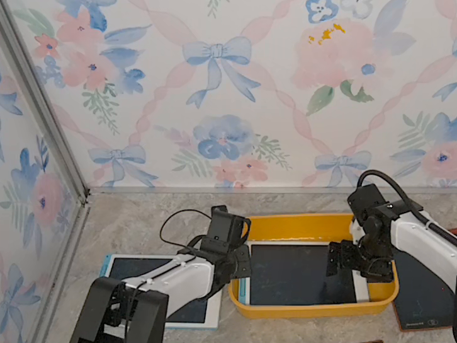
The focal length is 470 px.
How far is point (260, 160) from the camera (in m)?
1.193
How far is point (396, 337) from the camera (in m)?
0.972
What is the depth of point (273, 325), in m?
0.988
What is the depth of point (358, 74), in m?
1.018
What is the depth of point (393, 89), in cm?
104.7
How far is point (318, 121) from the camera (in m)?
1.104
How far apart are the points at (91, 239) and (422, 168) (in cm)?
85.0
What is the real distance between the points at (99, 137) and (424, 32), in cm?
76.8
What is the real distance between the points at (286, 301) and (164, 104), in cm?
52.1
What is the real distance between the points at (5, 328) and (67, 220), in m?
0.359
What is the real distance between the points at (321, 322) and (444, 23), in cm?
64.7
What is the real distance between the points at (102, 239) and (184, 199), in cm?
22.4
